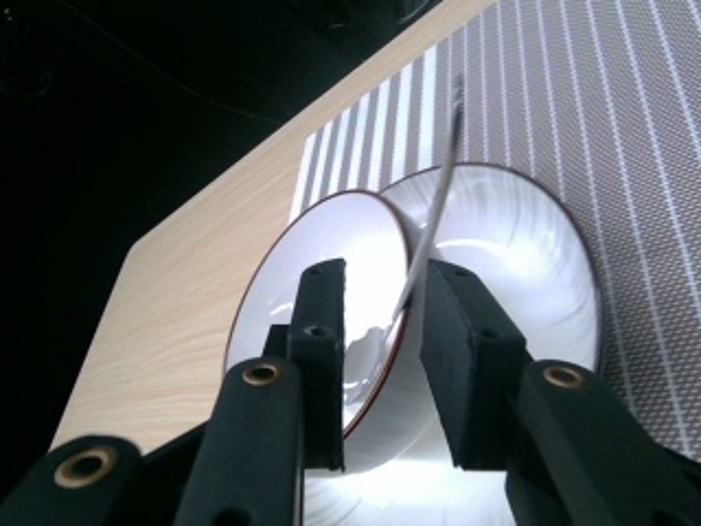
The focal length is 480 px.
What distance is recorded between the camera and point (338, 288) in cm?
9.3

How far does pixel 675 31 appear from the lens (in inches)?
8.26

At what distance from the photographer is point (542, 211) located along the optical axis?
190mm

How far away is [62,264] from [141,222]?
260 millimetres

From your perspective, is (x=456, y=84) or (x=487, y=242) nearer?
(x=487, y=242)

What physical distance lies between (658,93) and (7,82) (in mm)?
1528

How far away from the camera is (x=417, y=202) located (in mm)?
248

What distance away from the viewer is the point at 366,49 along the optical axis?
1686mm

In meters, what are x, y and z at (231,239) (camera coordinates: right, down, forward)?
(-0.122, -0.023, 0.482)

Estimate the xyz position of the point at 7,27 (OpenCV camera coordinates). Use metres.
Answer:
(-0.913, -0.627, 1.230)

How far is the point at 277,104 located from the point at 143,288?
3.769 feet

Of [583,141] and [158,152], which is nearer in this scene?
[583,141]

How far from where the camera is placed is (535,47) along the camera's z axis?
0.891 feet

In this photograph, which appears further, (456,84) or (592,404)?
(456,84)

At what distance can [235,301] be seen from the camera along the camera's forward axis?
413 mm

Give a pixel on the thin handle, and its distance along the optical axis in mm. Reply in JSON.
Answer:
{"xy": [437, 198], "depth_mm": 231}

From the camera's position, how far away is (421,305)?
0.497ft

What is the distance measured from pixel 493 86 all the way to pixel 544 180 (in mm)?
88
